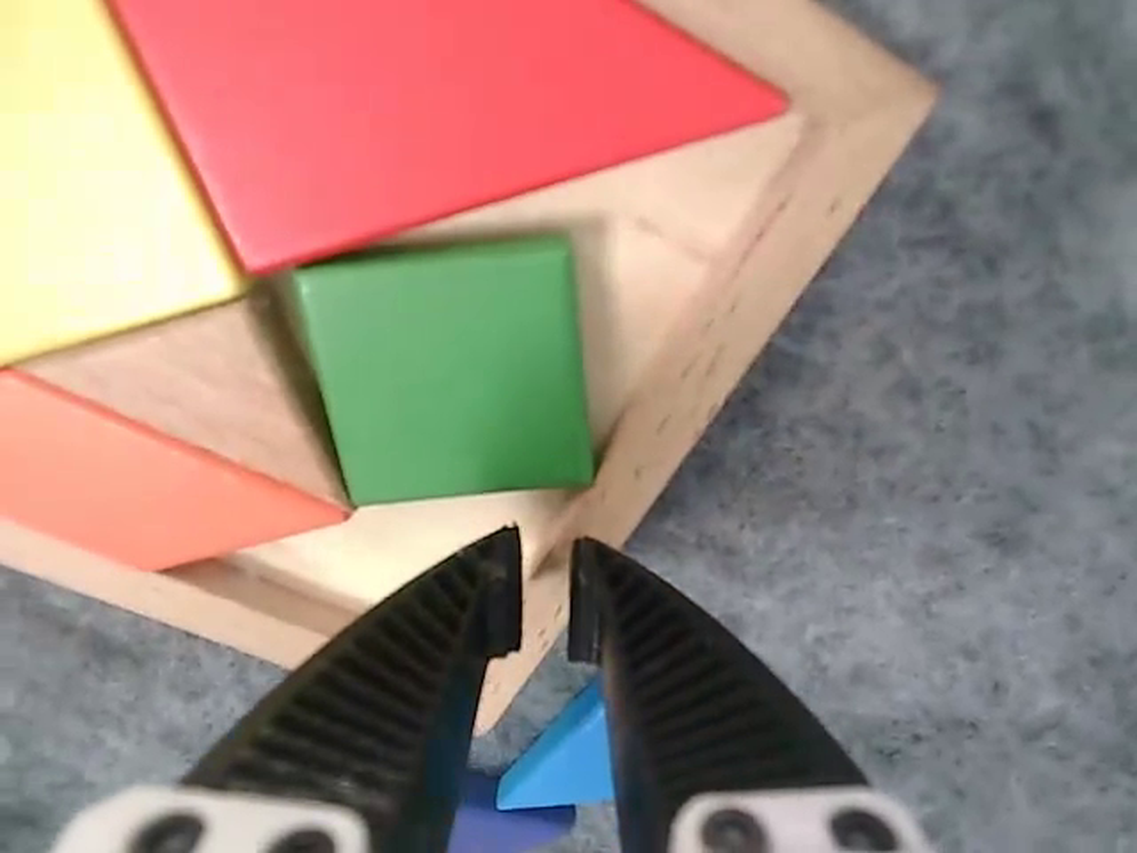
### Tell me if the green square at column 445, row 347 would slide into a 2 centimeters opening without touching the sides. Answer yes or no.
no

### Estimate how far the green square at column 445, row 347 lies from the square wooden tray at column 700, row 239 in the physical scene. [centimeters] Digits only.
3.7

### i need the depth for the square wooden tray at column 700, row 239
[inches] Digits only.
4.2

